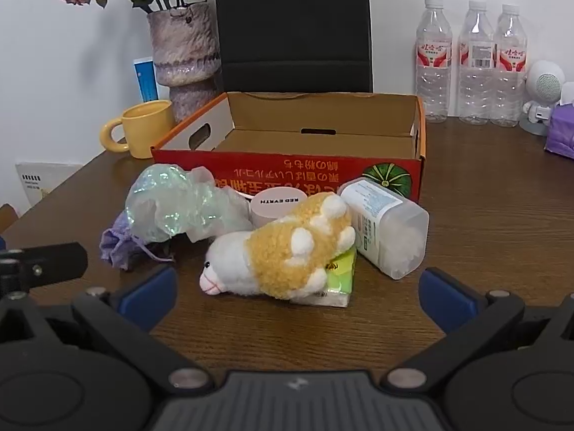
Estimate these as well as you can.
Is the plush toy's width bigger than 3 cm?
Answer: Yes.
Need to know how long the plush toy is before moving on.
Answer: 13.7 cm or so.
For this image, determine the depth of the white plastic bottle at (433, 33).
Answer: About 58.1 cm from the camera.
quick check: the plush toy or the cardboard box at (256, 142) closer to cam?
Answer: The plush toy is closer to the camera.
